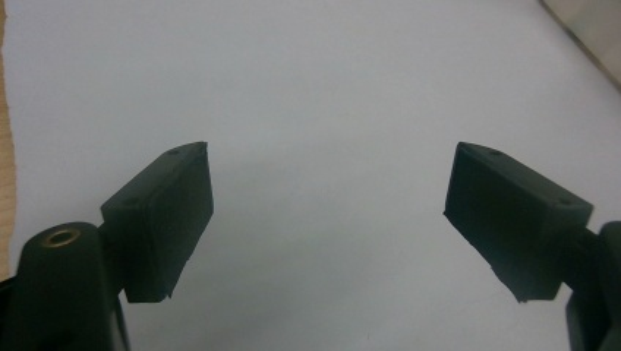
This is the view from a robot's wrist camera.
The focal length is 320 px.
<question>What's the camera depth reading for point x=466, y=54?
1) 2.0in
2) 3.5in
3) 6.2in
4) 11.0in</question>
<answer>4)</answer>
<question>What's the camera depth reading for point x=579, y=265?
1) 5.1in
2) 2.6in</question>
<answer>2)</answer>
<question>How far is point x=396, y=92 from me, looking through this camera?
1) 9.2in
2) 13.4in</question>
<answer>1)</answer>
<question>Going by depth from the camera, is point x=56, y=144 the nearer one relative to point x=230, y=35?
1) No
2) Yes</question>
<answer>2)</answer>
<question>Could you estimate how far point x=451, y=25 is from the camera?
1) 21.8in
2) 11.6in</question>
<answer>2)</answer>
<question>What's the depth of point x=510, y=329 in this frame?
1) 54.2in
2) 27.0in
3) 6.7in
4) 13.4in</question>
<answer>3)</answer>
<question>Find the real distance, not the image one, between point x=56, y=144 and point x=579, y=265.
1) 8.1in
2) 4.0in</question>
<answer>1)</answer>
